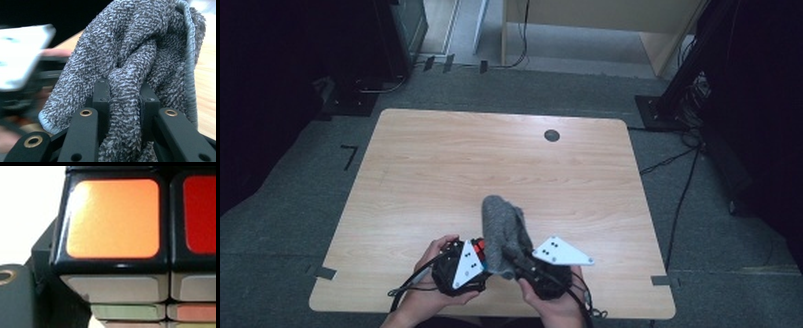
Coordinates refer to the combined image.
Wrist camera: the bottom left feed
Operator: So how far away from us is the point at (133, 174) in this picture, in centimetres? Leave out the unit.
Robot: 7.0
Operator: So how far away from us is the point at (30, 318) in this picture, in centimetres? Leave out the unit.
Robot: 6.6
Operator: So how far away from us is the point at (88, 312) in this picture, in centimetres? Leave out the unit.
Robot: 9.4
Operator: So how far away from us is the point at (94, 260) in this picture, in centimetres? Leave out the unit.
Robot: 6.5
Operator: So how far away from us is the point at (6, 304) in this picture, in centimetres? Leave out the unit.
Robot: 7.0
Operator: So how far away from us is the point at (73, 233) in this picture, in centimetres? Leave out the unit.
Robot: 6.7
